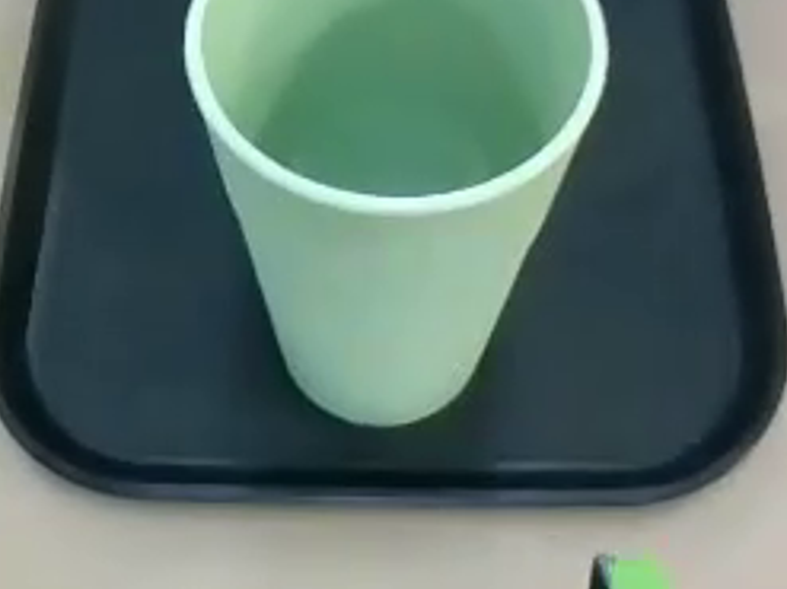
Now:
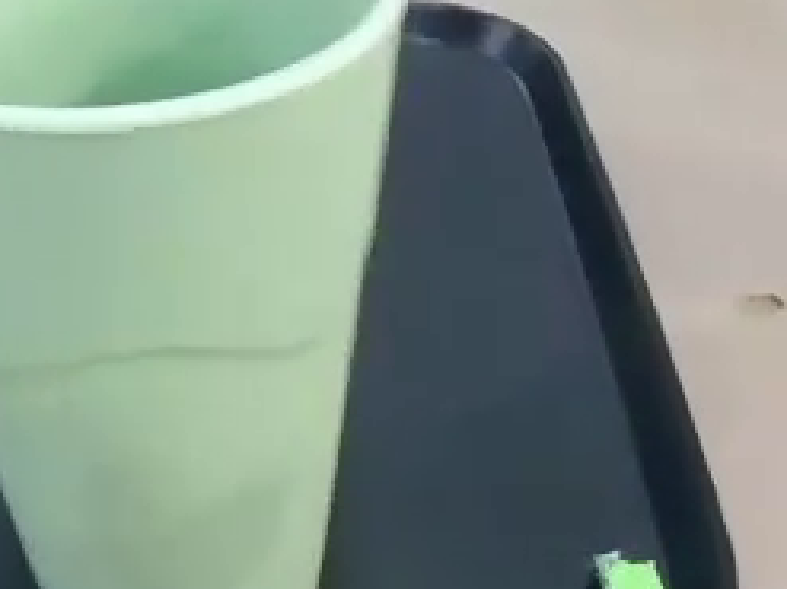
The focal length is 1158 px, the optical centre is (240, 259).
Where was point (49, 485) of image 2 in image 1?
[323, 330]
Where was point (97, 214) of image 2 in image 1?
[406, 241]
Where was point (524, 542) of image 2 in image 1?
[636, 302]
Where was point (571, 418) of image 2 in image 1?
[676, 192]
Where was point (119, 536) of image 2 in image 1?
[369, 356]
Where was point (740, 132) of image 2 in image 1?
out of view
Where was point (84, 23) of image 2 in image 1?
out of view
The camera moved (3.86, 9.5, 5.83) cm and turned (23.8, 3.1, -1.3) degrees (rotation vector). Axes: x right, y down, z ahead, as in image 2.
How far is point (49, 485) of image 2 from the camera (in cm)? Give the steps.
In image 1: (323, 330)
Lens distortion: small
With the camera's turn undone = (323, 330) rotated by (-23.8, -3.1, 1.3) degrees = (258, 858)
Shift in y = 858 - 485 = 373 px
Pixels from centre = 858 - 259 = 599 px
Depth = (focal length * move down - pixels from centre * move ahead) / shift = (1158 * 9.5 - 599 * 5.83) / 373 = (11001 - 3492.17) / 373 = 7508.83 / 373 = 20.1 cm
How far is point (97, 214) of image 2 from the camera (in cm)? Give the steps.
In image 1: (406, 241)
Lens distortion: small
With the camera's turn undone = (406, 241) rotated by (-23.8, -3.1, 1.3) degrees = (348, 750)
Shift in y = 750 - 214 = 536 px
Pixels from centre = 750 - 259 = 491 px
Depth = (focal length * move down - pixels from centre * move ahead) / shift = (1158 * 9.5 - 491 * 5.83) / 536 = (11001 - 2862.53) / 536 = 8138.47 / 536 = 15.2 cm
